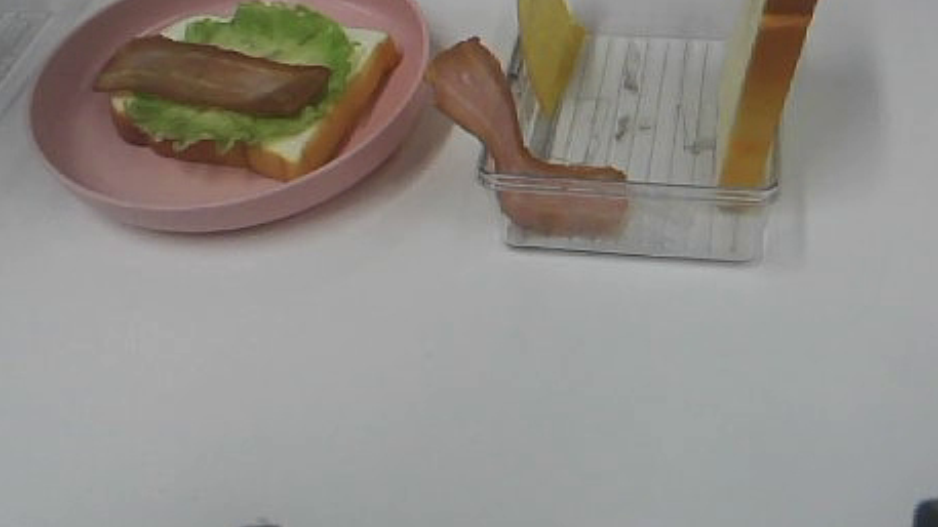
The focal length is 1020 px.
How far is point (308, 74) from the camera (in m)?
0.519
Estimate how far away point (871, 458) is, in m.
0.400
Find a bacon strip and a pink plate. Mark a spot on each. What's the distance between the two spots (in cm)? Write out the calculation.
Bacon strip: pixel (154, 66), depth ~ 53.2 cm
Pink plate: pixel (144, 189), depth ~ 51.0 cm
Difference across the image ~ 6.6 cm
Depth difference = 53.2 - 51.0 = 2.2 cm
Total distance = sqrt(difference across the image**2 + depth difference**2) = sqrt(6.6**2 + 2.2**2) = 7.0 cm
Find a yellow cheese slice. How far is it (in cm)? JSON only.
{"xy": [551, 31], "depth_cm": 53.8}
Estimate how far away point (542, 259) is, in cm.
47.7
